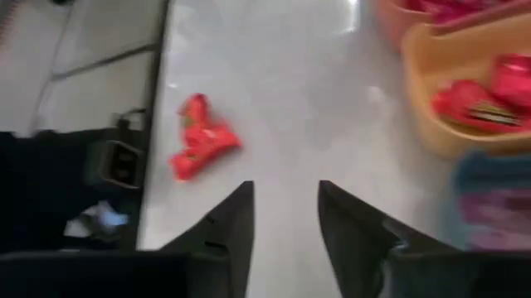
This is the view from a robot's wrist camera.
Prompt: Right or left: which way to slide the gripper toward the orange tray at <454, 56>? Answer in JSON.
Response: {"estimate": "right"}

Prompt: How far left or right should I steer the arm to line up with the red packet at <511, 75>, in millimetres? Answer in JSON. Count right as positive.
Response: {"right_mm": 160}

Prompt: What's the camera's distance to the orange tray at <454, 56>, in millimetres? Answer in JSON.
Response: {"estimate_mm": 227}

